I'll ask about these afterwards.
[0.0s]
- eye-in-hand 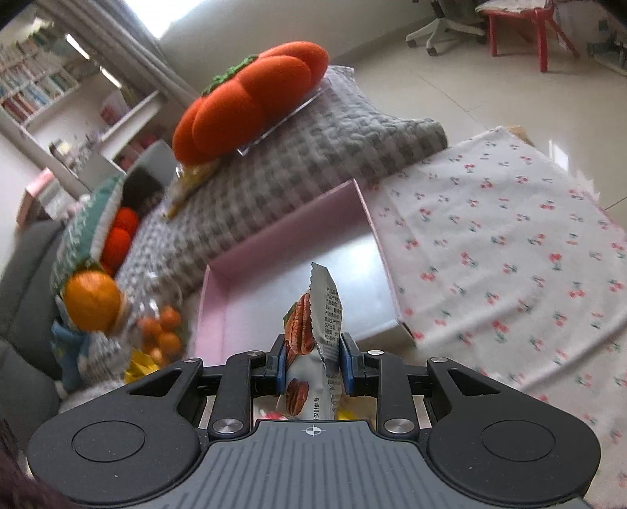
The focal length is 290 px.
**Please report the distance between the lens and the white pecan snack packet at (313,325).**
120 mm.

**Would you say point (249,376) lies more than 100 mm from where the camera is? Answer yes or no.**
No.

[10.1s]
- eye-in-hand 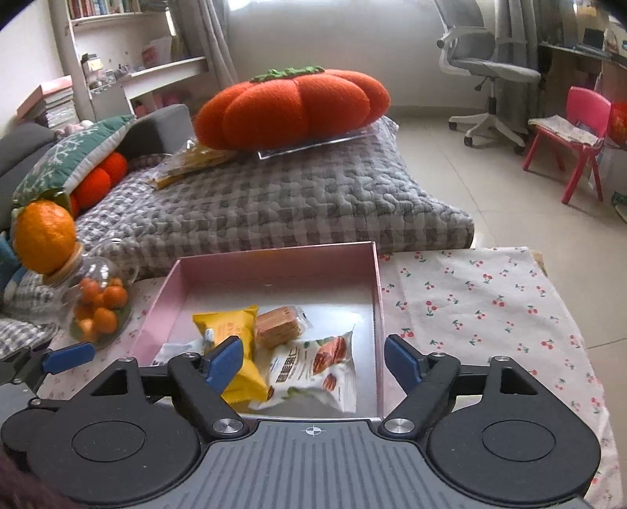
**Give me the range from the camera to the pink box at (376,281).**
275 mm.

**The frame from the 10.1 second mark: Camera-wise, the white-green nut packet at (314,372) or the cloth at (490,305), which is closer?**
The white-green nut packet.

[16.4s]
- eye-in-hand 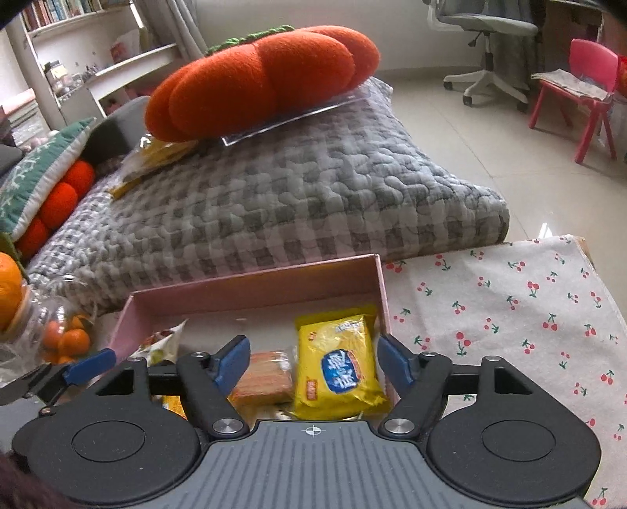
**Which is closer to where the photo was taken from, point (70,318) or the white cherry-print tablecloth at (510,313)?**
The white cherry-print tablecloth at (510,313).

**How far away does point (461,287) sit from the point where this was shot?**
223 mm.

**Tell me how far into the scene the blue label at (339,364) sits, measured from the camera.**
186 mm.

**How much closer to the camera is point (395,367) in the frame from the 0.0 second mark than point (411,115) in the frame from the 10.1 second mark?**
1704 mm.

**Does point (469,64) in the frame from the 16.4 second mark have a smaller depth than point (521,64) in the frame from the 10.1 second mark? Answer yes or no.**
No.

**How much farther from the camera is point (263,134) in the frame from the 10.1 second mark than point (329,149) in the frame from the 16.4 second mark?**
123 mm.

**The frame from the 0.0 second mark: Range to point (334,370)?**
118 mm.

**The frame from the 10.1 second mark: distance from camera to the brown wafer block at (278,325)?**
270 mm.

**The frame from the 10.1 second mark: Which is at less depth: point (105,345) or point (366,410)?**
Point (366,410).

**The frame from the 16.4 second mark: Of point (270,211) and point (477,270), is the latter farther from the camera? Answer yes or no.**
No.

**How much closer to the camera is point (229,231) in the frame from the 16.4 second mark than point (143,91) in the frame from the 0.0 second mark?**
1298 mm.

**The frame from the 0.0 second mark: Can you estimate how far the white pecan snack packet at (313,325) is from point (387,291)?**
179 mm.

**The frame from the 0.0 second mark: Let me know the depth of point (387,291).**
283 mm.

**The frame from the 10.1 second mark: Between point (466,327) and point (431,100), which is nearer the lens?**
Point (466,327).

